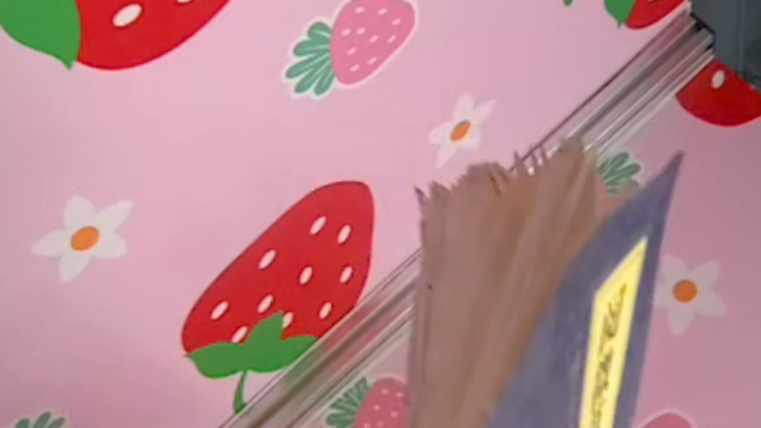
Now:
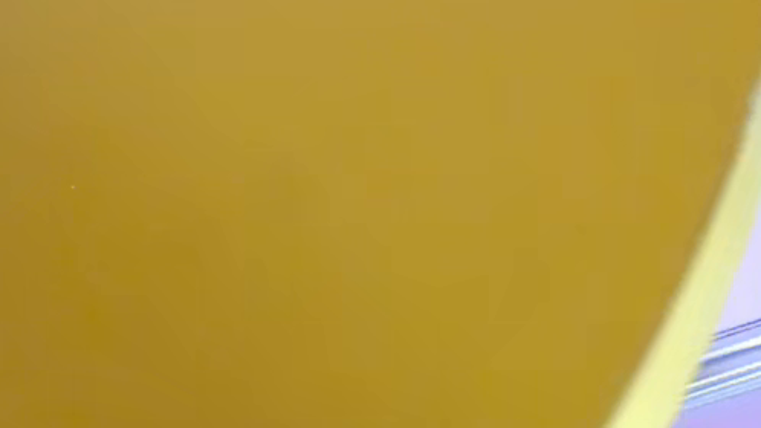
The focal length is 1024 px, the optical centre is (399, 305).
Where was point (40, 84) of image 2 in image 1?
out of view
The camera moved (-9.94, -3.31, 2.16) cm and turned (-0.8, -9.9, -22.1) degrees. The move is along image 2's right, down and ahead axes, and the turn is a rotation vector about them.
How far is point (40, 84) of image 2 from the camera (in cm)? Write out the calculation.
In image 1: out of view, so can't triangulate
Estimated depth ~ 7.8 cm
